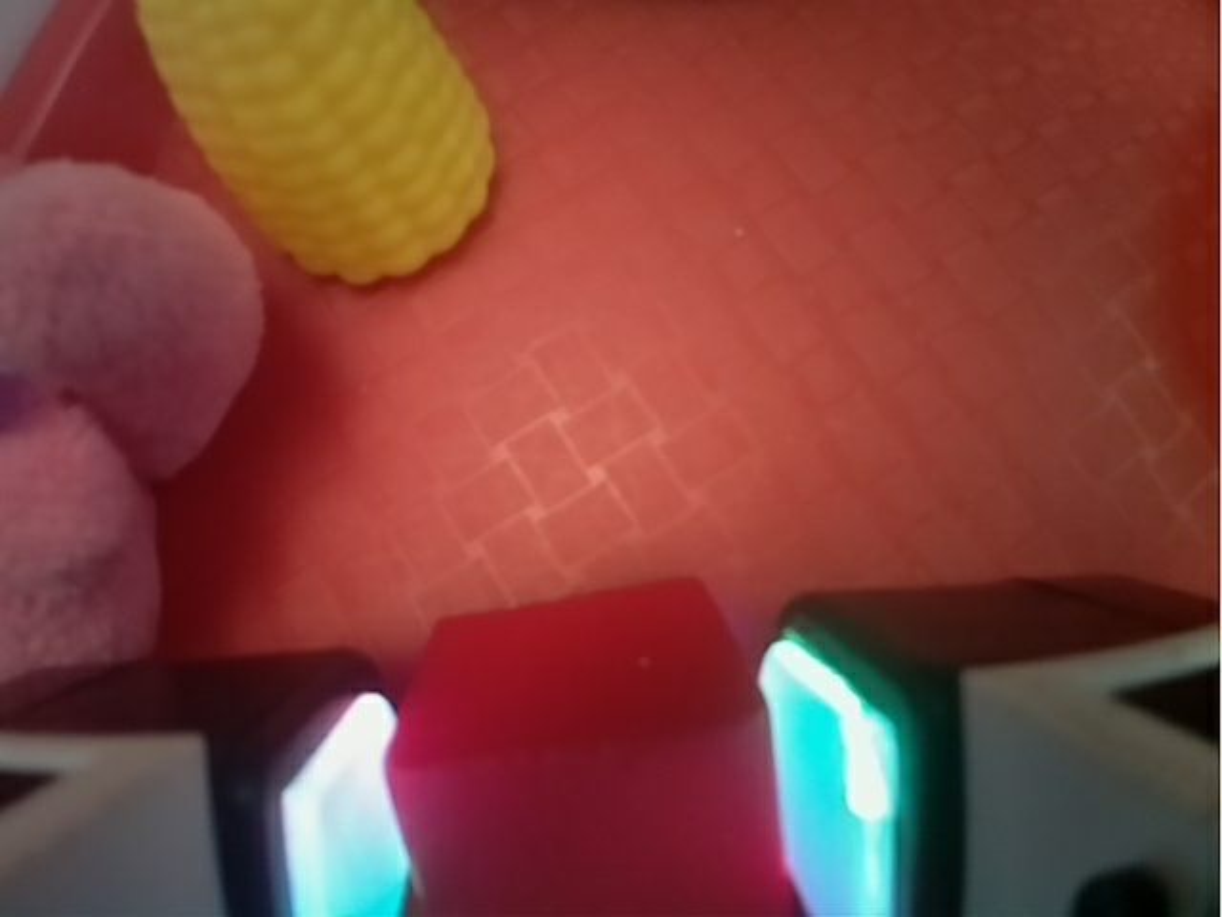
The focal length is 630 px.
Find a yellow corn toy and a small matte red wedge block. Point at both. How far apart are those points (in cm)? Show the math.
Yellow corn toy: pixel (325, 125), depth ≈ 5.8 cm
Small matte red wedge block: pixel (573, 765), depth ≈ 4.5 cm
Offset in the image plane ≈ 5.9 cm
Depth offset = 5.8 - 4.5 = 1.3 cm
Total distance = √(offset in the image plane² + depth offset²) = √(5.9² + 1.3²) = 6.0 cm
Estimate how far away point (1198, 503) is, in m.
0.071
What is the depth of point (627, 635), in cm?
6.1
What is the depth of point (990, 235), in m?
0.079
